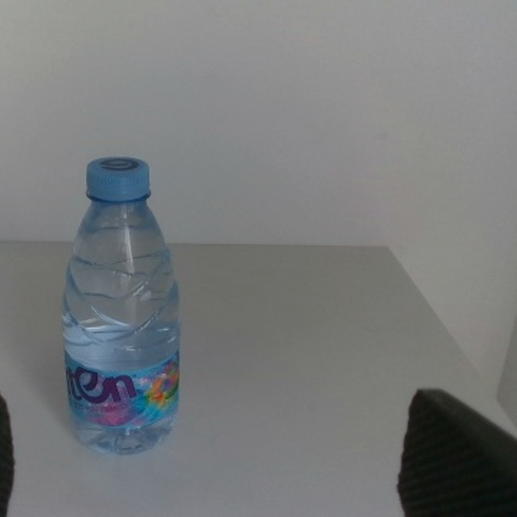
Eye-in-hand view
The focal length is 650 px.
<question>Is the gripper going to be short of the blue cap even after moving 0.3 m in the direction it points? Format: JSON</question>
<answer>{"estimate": false}</answer>
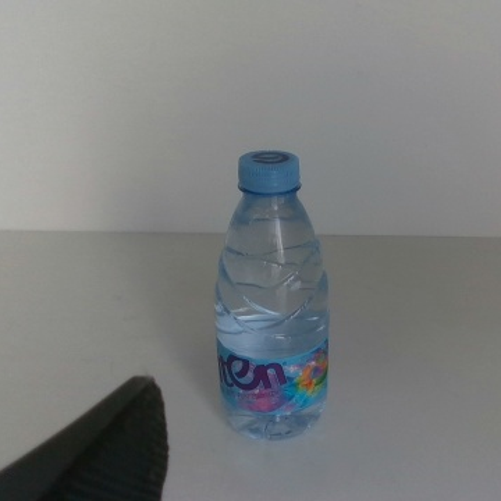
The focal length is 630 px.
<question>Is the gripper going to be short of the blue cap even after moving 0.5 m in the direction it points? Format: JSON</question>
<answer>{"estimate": false}</answer>
